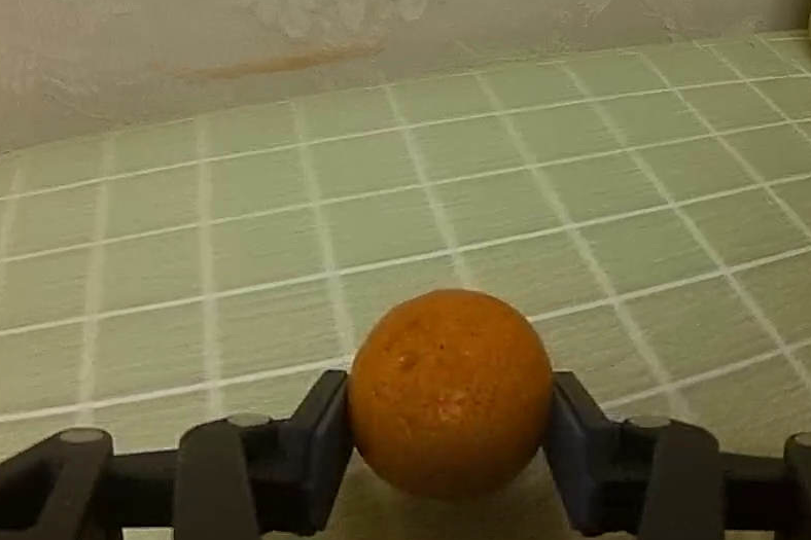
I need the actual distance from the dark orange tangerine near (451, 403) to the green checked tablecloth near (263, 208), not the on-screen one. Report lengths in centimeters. 14.2 cm
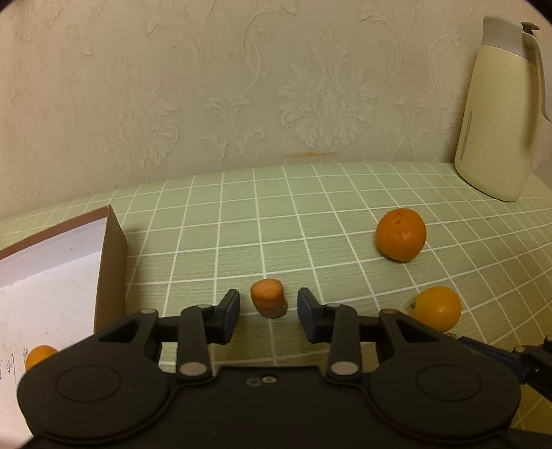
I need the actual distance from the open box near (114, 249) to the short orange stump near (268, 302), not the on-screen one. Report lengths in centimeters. 13.3 cm
